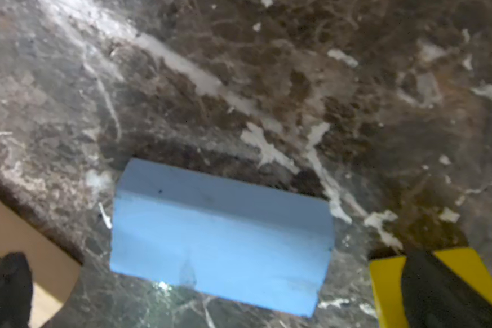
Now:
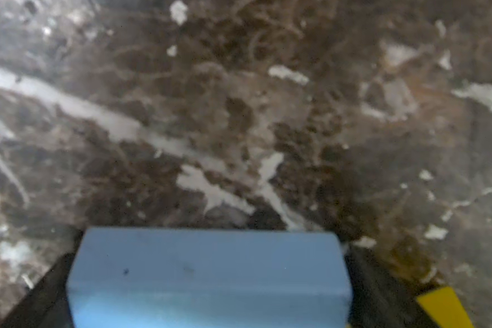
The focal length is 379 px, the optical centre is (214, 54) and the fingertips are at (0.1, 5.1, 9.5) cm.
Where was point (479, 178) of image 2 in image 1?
[489, 169]
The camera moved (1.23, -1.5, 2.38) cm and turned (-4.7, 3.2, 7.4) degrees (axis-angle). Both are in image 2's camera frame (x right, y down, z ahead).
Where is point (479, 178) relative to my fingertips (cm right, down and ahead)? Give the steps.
Same point in image 1: (489, 169)
Lens distortion: small
Corrected for the turn = (489, 169) rotated by (4.7, -3.2, -7.4) degrees = (463, 99)
Parallax in y = 99 - 178 = -79 px
Pixels from centre = 99 - 54 = 45 px
Depth = (focal length * move down - pixels from centre * move ahead) / parallax = (379 * (-1.5) - 45 * 2.38) / (-79) = (-568.5 - 107.1) / (-79) = -675.6 / (-79) = 8.6 cm
Right of the camera ≈ 6.0 cm
Down from the camera ≈ 2.6 cm
From the fingertips = (right, down, depth) - fingertips = (6.0, 2.6, 8.6) - (0.1, 5.1, 9.5) = (5.9, -2.5, -0.9) cm
If I closed now, would that point be between the fingertips? no
